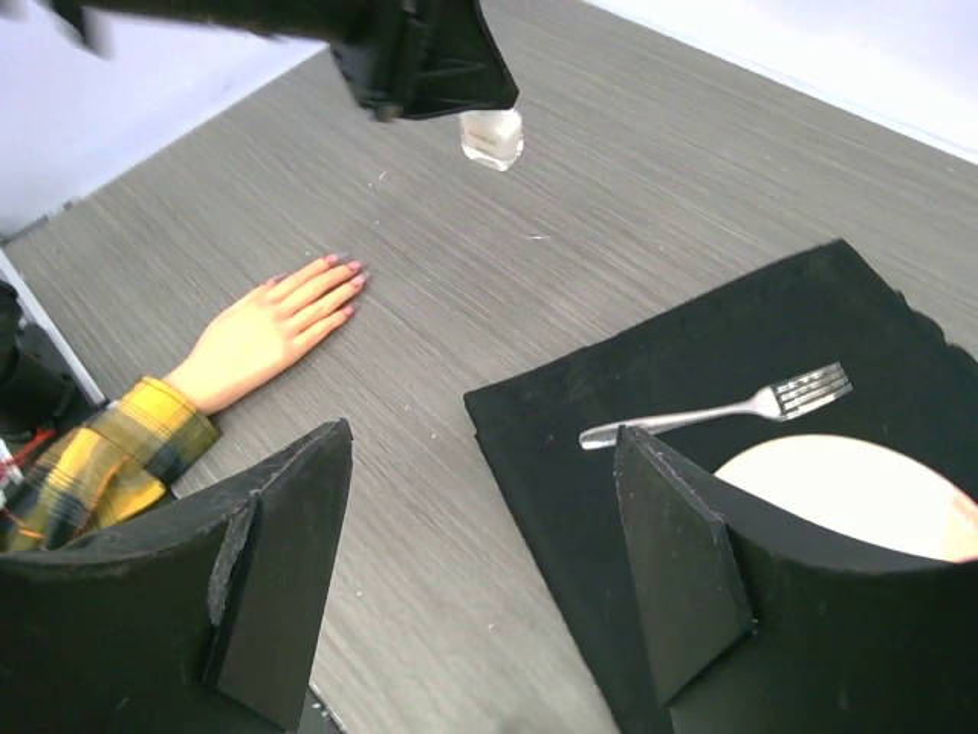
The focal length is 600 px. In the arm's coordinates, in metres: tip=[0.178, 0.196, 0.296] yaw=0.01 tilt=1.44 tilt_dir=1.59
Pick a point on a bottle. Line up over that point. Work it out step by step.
Bottle: at (491, 130)
Where the gripper would land: (535, 626)
Offset right in the picture ≈ -0.008 m
Offset up in the picture ≈ 0.243 m
Picture right, in the arm's axes = (cos(yaw), sin(yaw)) = (cos(0.01), sin(0.01)) = (1.000, 0.010)
Picture up, in the arm's axes = (-sin(yaw), cos(yaw)) = (-0.010, 1.000)
Move = offset right × picture right + offset up × picture up = -0.008 × (1.000, 0.010) + 0.243 × (-0.010, 1.000) = (-0.010, 0.243) m
Target = tip + move = (0.178, 0.196) + (-0.010, 0.243) = (0.168, 0.439) m
Length of the move = √((-0.010)² + 0.243²) = 0.243 m
Lined up already (within 0.02 m)? 0.243 ≥ 0.02, so no
